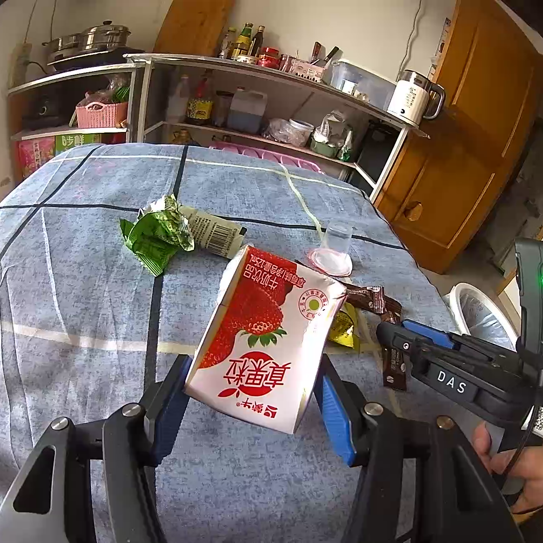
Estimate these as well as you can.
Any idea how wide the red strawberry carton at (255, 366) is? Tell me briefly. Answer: About 48 millimetres, judging by the image.
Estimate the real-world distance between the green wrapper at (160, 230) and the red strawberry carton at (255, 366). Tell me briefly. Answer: Around 147 millimetres, point to point.
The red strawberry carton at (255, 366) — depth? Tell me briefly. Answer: About 100 millimetres from the camera.
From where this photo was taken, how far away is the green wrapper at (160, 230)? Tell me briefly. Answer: Depth: 196 millimetres.
